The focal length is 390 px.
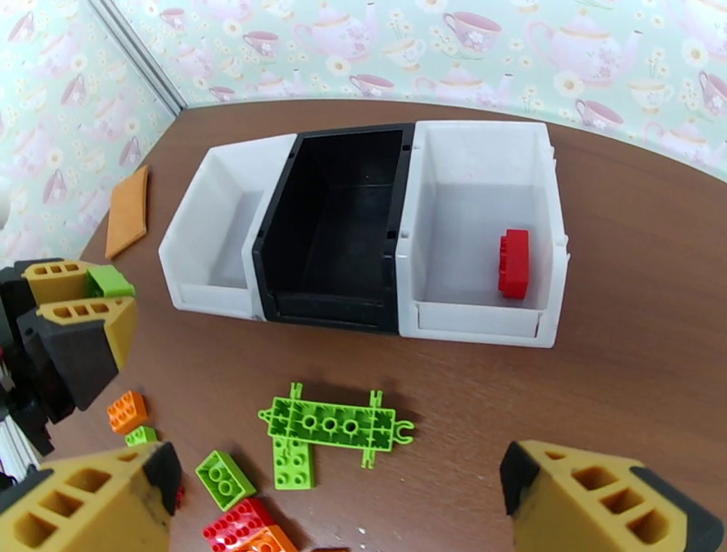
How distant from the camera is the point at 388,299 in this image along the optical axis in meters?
0.276

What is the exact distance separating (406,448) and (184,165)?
0.525 m

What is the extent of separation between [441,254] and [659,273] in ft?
0.719

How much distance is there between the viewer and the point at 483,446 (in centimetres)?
25.3

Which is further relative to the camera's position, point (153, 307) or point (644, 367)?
point (153, 307)

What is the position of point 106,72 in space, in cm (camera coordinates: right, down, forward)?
(-47.6, -40.7, 53.0)

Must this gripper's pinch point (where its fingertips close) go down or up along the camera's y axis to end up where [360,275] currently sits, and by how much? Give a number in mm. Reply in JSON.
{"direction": "up", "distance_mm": 53}

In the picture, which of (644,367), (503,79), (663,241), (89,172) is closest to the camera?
(644,367)

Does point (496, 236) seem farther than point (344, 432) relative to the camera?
Yes

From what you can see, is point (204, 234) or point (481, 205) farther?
point (204, 234)

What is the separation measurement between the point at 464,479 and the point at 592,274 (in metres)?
0.204

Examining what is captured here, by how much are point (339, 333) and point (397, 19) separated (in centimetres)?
36.9

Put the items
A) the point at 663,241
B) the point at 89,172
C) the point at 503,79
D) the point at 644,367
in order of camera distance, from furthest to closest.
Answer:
the point at 89,172 > the point at 503,79 > the point at 663,241 > the point at 644,367

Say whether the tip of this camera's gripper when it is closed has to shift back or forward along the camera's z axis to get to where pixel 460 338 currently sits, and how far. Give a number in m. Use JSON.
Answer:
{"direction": "forward", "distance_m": 0.179}

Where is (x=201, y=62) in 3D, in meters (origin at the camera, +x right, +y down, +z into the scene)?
(-0.270, -0.395, 0.561)

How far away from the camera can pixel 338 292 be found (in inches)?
13.73

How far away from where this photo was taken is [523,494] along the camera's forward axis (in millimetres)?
77

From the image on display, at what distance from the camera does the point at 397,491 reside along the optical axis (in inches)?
10.07

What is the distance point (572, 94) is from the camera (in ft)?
1.153

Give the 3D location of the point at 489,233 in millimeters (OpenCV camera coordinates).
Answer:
(127, -42, 329)

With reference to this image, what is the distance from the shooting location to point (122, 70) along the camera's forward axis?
557mm

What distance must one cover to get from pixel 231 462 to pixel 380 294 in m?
0.200

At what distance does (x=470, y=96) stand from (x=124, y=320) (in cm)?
46.2

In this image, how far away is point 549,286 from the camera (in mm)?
234

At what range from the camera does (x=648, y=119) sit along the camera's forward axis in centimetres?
30.9

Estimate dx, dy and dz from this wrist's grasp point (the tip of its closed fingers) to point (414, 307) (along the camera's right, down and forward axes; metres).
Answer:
(0.044, -0.030, 0.181)

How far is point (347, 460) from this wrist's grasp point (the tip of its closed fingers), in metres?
0.211
